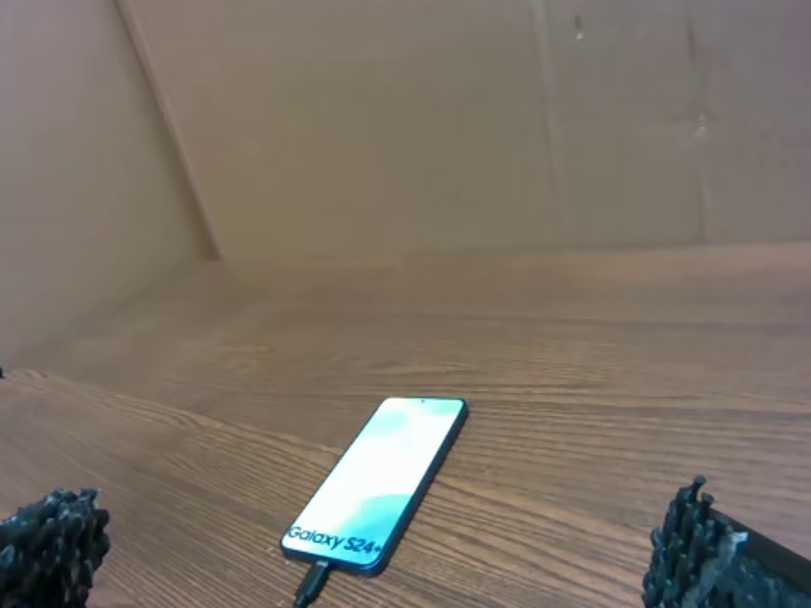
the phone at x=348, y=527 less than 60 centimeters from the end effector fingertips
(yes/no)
yes
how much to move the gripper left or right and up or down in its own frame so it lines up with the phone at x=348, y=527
2.4 centimeters to the left, 19.5 centimeters down
